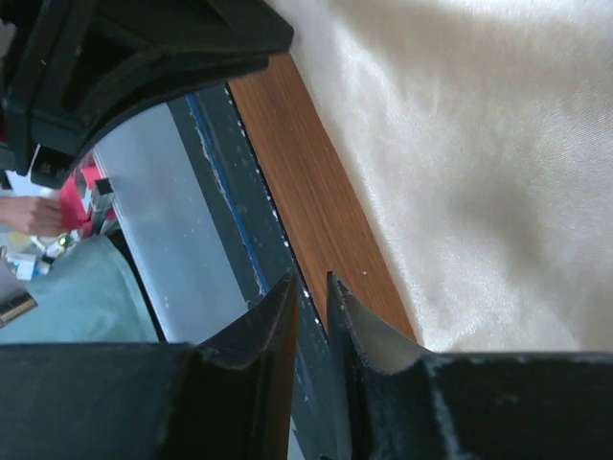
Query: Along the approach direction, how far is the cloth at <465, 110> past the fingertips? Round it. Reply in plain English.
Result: Roughly 6 cm.
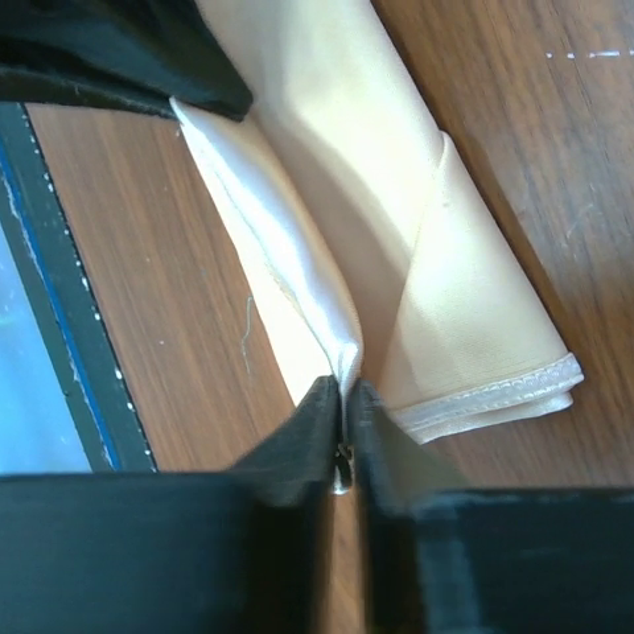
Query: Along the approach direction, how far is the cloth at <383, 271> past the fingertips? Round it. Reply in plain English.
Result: Roughly 4 cm.
